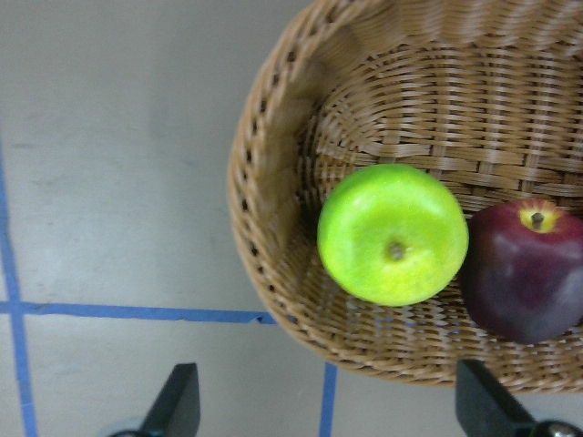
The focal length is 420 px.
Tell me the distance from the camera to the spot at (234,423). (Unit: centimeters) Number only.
34.4

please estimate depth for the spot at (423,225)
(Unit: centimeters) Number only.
22.2

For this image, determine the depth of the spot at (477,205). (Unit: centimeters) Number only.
29.6

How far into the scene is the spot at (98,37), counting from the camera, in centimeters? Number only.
26.5

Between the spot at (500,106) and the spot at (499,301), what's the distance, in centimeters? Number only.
12.7

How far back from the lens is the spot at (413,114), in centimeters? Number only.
27.9

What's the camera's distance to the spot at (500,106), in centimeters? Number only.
27.9

